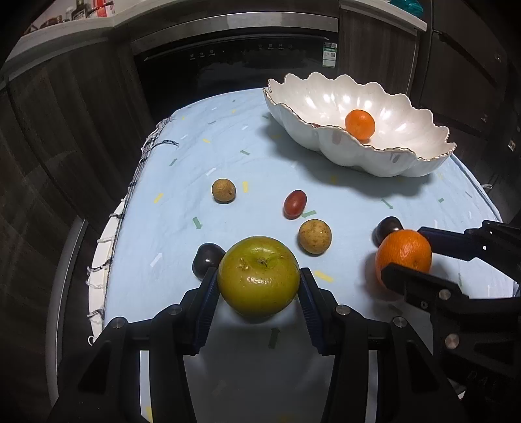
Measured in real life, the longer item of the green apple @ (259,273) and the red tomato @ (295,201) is the green apple.
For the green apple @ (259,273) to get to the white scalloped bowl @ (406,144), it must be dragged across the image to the right.
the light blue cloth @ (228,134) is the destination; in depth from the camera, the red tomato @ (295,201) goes farther
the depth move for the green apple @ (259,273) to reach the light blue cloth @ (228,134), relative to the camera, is farther
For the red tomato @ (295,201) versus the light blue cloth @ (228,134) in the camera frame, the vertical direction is down.
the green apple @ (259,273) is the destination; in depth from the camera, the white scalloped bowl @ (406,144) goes closer
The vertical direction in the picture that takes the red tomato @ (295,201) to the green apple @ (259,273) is down.
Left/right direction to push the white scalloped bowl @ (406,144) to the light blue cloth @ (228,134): left.
